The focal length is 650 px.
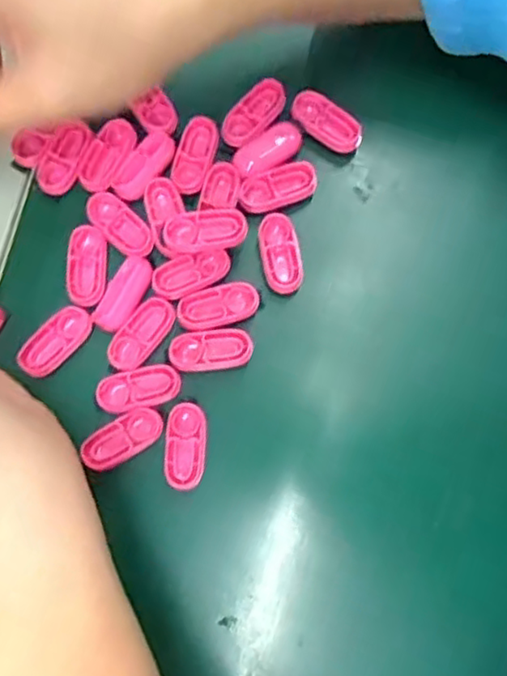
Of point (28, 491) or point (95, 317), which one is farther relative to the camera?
point (95, 317)

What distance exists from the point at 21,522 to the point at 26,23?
0.156 metres

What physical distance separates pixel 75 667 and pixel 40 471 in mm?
58

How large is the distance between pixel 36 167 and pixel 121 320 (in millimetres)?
81

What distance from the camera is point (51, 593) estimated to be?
0.177m

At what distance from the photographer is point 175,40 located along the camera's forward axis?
0.228 meters

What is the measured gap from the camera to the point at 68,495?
200 mm

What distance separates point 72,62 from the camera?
22.0cm

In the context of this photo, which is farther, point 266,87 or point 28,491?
point 266,87

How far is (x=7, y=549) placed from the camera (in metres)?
0.180

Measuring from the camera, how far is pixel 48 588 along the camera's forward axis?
0.177 m

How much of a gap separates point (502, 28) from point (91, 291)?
0.639 ft

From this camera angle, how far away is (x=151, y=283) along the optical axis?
272 millimetres

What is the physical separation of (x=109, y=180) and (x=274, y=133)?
0.074m

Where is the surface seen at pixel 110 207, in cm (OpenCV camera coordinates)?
(-6.2, -5.6, 28.1)

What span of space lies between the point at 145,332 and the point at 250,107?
4.38 inches

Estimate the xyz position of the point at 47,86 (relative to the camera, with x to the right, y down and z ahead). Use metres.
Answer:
(-0.070, -0.085, 0.223)

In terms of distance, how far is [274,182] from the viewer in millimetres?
283

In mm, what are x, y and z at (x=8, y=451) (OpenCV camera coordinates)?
(-75, 35, 197)

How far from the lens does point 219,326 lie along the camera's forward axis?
269 mm
